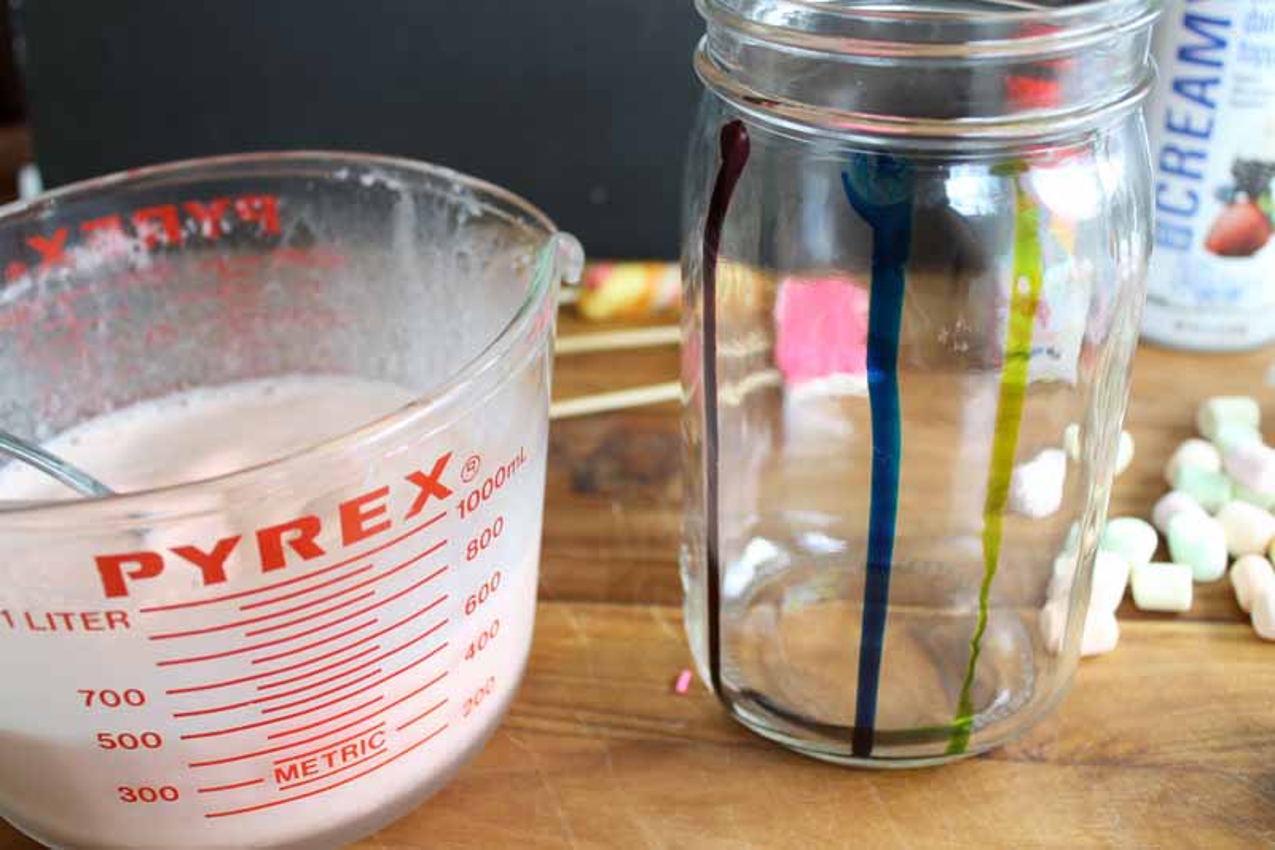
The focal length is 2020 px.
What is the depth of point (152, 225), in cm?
45.1
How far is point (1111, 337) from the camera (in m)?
0.388
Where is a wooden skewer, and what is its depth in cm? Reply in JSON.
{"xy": [615, 401], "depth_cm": 51.2}
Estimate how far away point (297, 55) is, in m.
0.545
